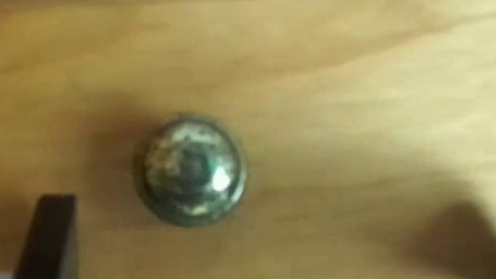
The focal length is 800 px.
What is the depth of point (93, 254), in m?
0.168
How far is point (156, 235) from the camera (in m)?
0.169
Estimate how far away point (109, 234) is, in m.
0.169
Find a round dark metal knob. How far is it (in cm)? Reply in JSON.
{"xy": [190, 170], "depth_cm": 15.9}
